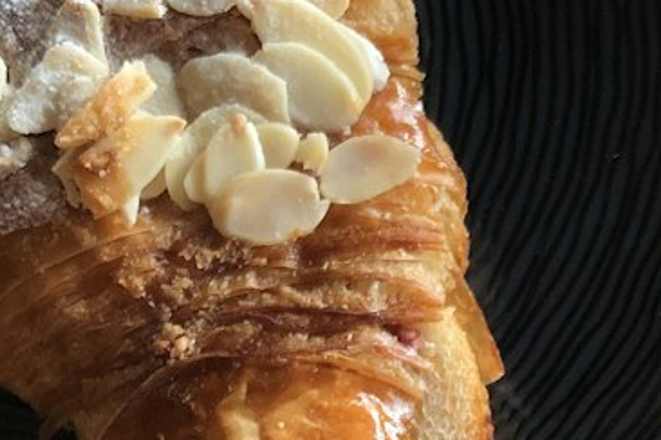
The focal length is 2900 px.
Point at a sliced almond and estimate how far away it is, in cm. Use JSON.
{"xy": [116, 145], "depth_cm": 38.4}
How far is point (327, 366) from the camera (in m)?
0.390
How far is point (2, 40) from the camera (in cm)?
38.9
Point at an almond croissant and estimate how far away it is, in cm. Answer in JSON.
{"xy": [78, 56], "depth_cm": 38.6}
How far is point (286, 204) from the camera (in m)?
0.388
